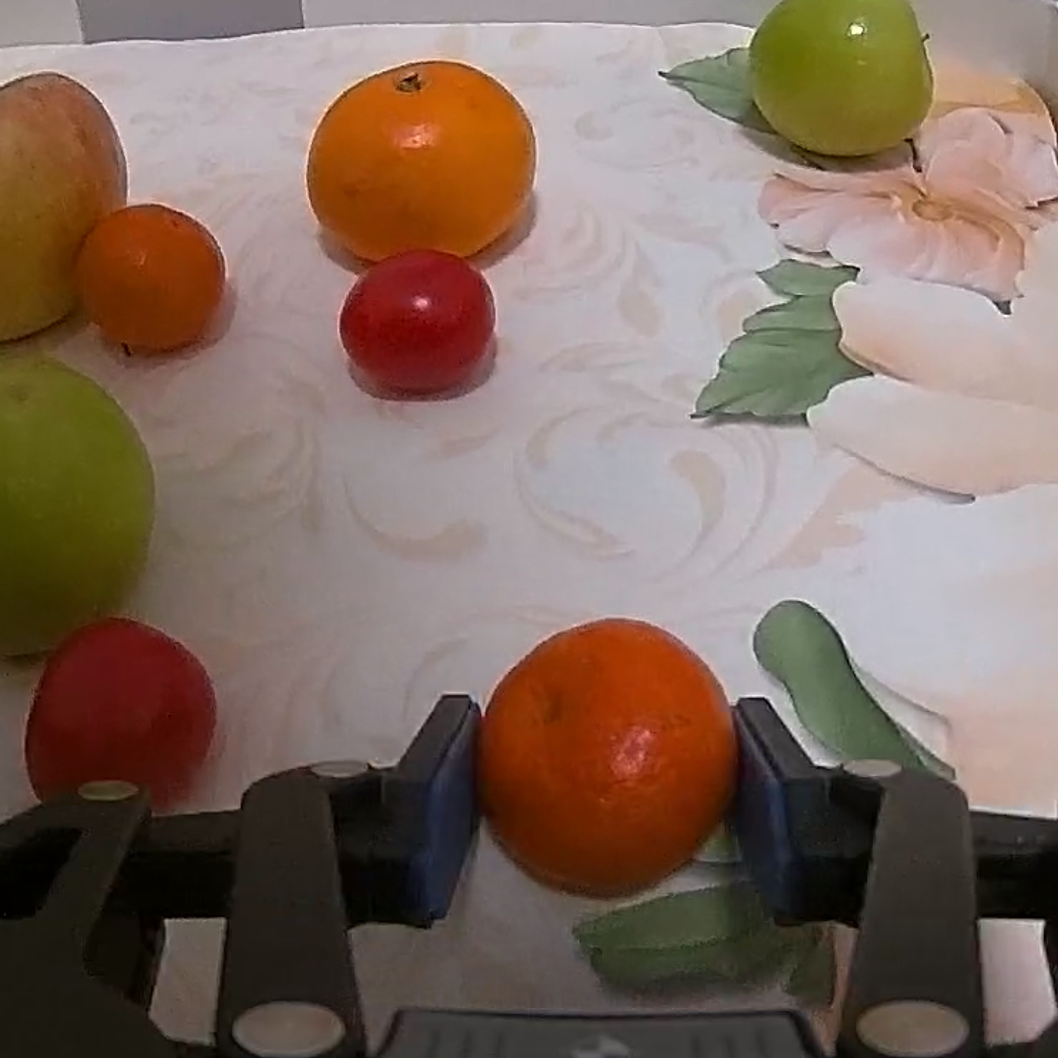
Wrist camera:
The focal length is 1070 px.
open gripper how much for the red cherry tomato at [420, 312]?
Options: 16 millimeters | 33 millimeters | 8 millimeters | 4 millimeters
33 millimeters
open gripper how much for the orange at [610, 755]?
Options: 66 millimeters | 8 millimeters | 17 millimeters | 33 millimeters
33 millimeters
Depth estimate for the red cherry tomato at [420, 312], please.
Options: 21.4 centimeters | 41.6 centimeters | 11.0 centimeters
21.4 centimeters
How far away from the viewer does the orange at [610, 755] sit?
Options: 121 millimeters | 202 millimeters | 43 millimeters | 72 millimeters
121 millimeters
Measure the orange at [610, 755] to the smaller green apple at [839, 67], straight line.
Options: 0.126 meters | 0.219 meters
0.219 meters
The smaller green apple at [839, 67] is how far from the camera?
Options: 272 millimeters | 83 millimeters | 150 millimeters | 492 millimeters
272 millimeters
